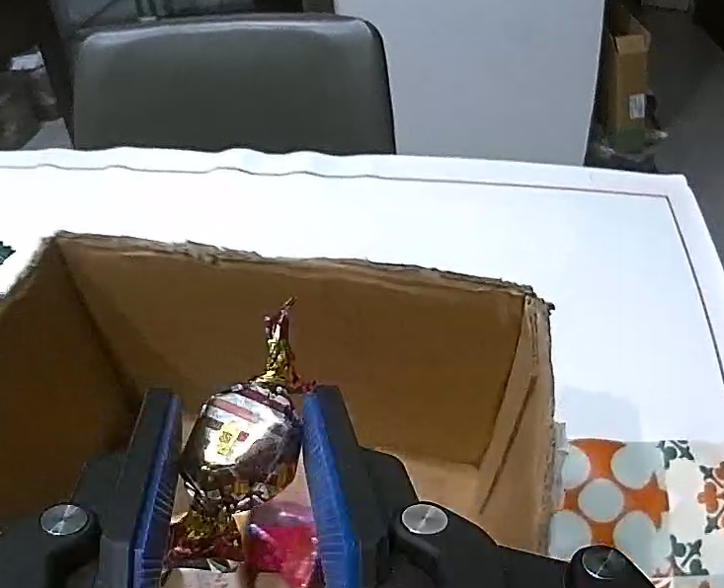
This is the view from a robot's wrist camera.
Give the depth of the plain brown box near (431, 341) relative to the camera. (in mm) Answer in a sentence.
The photo places the plain brown box near (431, 341) at a depth of 269 mm.
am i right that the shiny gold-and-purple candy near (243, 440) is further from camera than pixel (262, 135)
Nope.
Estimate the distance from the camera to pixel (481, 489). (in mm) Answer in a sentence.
From the lens, pixel (481, 489) is about 321 mm away.
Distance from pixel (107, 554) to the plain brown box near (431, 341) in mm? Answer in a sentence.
The Euclidean distance from the plain brown box near (431, 341) to pixel (107, 554) measures 209 mm.
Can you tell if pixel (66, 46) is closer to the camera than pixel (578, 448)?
Nope.
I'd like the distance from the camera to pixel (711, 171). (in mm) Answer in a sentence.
Along the camera's viewing axis, pixel (711, 171) is 1786 mm out.
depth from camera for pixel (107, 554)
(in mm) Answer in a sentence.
The distance between the lens and pixel (107, 554) is 70 mm.
